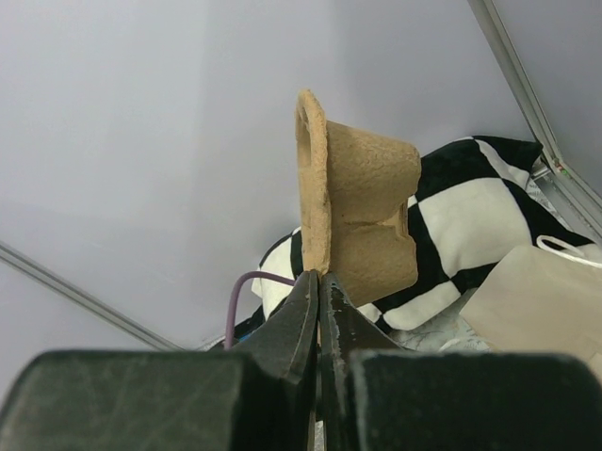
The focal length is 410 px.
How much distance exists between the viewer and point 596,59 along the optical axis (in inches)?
18.26

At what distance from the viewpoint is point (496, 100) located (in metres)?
0.820

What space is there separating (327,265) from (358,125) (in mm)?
767

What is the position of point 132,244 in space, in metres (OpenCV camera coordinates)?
(-0.434, 0.049, 1.072)

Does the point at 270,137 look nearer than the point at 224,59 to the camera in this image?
No

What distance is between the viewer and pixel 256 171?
936mm

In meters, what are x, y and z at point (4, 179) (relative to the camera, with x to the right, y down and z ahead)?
(-0.677, -0.105, 0.961)

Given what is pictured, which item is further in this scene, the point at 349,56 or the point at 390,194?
the point at 349,56

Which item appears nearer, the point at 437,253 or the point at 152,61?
the point at 437,253

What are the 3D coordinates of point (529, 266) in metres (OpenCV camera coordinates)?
(0.240, 0.043, 0.413)

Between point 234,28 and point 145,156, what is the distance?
1.130 ft

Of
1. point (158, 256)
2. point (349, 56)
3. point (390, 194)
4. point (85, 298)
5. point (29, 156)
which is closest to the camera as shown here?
point (390, 194)

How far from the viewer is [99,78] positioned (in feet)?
2.677

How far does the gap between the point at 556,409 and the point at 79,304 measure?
4.333ft

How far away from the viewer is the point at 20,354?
0.981 meters

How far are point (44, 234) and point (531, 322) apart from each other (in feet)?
3.603

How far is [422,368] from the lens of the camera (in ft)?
0.105

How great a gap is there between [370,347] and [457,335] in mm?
717

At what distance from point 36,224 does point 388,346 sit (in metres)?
1.170

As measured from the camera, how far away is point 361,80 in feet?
2.644

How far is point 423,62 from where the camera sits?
30.75 inches

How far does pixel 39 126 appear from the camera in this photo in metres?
0.880

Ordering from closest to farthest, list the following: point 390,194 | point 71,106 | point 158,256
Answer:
point 390,194, point 71,106, point 158,256
